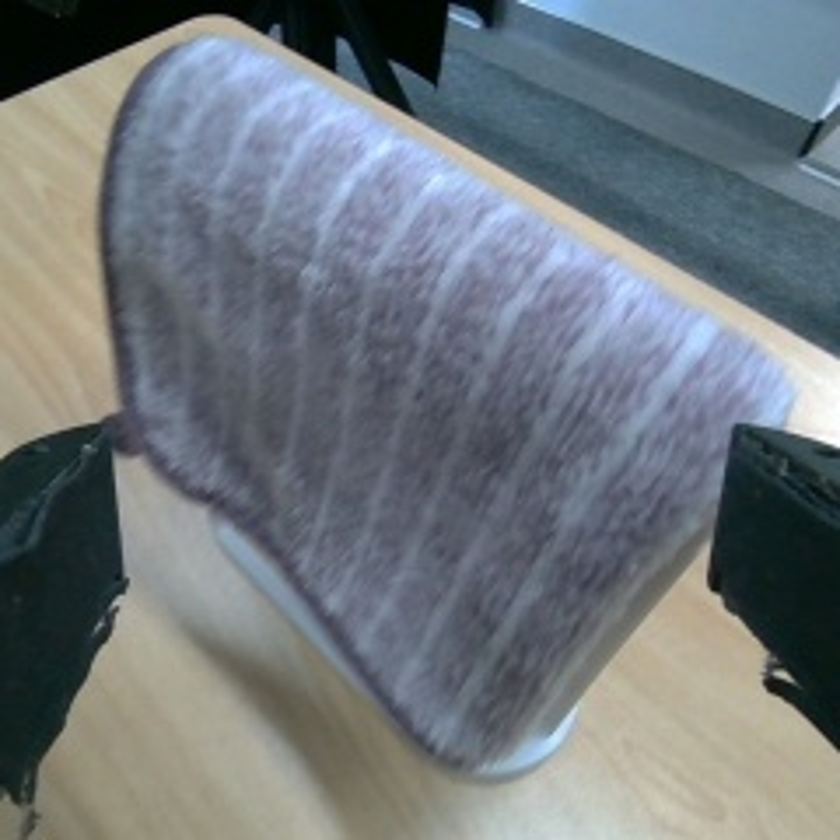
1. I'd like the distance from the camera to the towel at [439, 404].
~0.142 m
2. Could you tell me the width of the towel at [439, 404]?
~0.145 m
